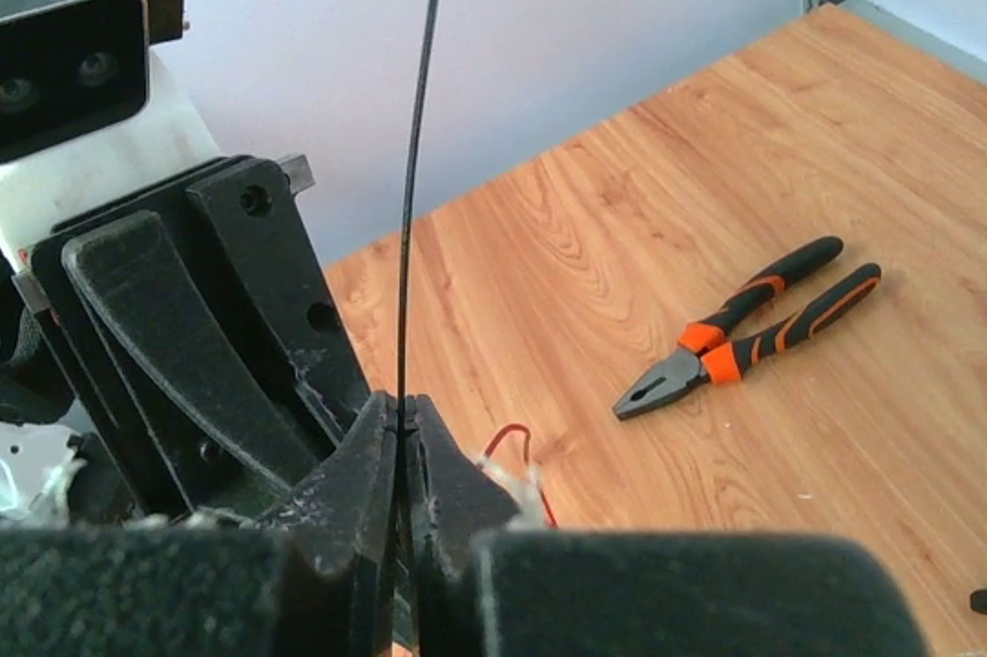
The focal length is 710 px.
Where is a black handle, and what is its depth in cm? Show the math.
Position in the image: (727, 364)
Edges: (710, 374), (880, 277)
Size in pixels = √((880 - 710)² + (374 - 277)²) = 196 px
True size ≈ 12.7 cm
Depth = focal length · true size / size in pixels = 710 · 12.7 / 196 = 46.0 cm
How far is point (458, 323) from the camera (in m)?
0.630
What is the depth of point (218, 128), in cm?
69.0
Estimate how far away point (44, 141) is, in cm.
16.0
